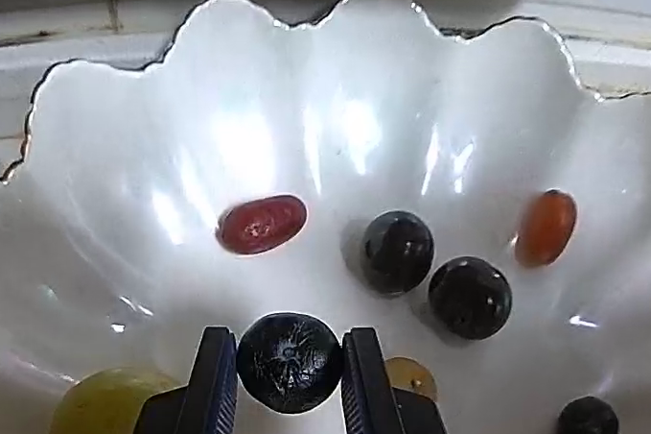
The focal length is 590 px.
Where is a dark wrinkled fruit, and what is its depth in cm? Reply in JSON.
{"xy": [286, 354], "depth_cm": 11.7}
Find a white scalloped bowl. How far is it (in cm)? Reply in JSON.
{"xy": [67, 268], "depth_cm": 17.8}
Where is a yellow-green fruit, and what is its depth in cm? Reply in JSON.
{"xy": [100, 411], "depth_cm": 13.7}
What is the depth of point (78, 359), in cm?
17.5
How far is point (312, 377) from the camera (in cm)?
11.6
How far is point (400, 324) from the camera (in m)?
0.202
